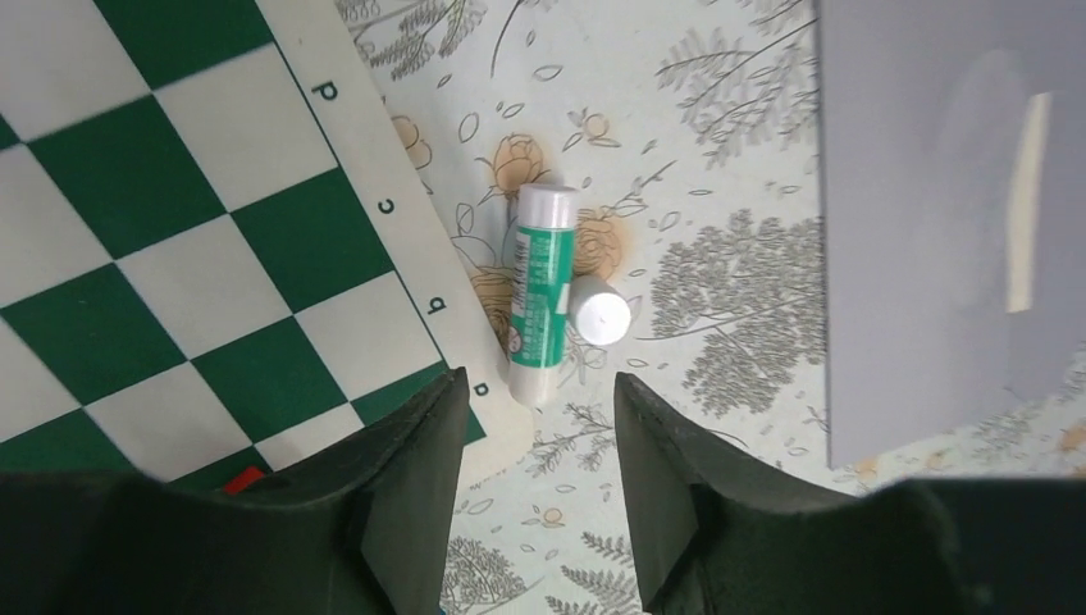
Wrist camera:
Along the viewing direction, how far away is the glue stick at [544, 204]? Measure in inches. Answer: 6.8 in.
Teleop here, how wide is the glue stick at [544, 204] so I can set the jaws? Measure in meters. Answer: 0.018 m.
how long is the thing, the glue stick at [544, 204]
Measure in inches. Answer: 3.0 in.
